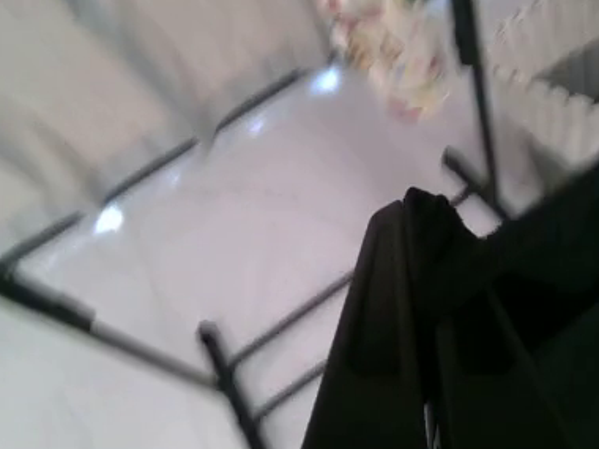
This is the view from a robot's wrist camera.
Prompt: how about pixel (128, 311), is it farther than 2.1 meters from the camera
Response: No.

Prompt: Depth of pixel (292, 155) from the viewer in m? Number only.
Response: 1.46

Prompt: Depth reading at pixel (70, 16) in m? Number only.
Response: 1.27

